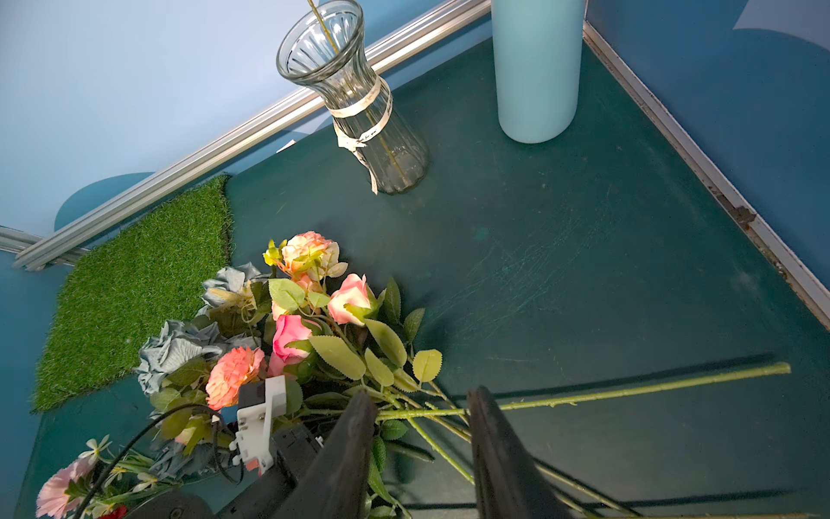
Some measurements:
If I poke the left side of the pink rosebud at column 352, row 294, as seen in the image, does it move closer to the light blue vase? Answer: yes
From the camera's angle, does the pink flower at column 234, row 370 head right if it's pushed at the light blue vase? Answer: yes
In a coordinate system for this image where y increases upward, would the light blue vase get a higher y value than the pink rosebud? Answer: yes
